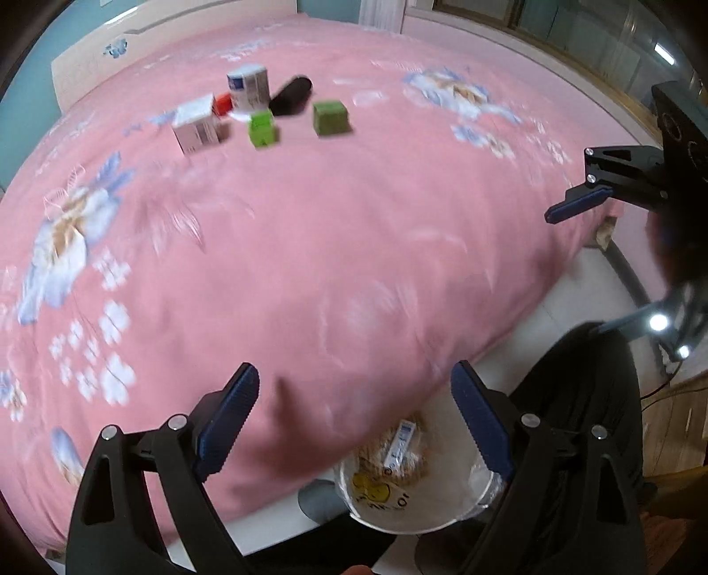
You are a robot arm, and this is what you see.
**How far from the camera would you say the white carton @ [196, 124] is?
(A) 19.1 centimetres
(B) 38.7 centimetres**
(A) 19.1 centimetres

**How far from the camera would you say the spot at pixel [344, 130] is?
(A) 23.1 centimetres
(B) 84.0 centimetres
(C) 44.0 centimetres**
(A) 23.1 centimetres

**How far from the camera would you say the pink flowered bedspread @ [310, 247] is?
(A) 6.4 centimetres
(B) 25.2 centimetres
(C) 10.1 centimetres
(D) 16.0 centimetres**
(D) 16.0 centimetres

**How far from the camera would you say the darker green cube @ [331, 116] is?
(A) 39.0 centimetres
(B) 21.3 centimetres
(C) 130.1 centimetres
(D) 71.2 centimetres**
(B) 21.3 centimetres

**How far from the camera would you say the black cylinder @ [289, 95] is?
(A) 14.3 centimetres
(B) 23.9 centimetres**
(B) 23.9 centimetres

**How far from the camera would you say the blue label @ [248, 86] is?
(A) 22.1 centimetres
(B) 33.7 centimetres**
(A) 22.1 centimetres

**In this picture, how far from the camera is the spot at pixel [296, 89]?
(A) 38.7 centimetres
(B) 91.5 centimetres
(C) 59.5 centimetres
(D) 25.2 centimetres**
(D) 25.2 centimetres

